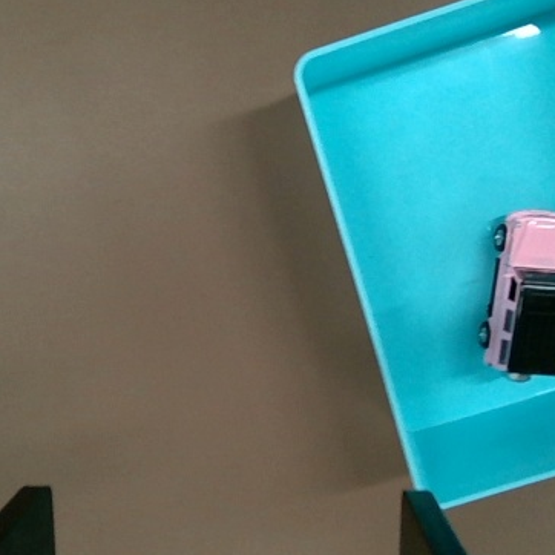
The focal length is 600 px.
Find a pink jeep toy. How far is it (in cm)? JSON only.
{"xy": [525, 330], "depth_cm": 44.1}
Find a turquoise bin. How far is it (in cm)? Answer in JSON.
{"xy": [552, 89], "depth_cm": 45.6}
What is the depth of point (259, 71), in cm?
45.3
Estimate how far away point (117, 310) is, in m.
0.491
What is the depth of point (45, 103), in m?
0.458
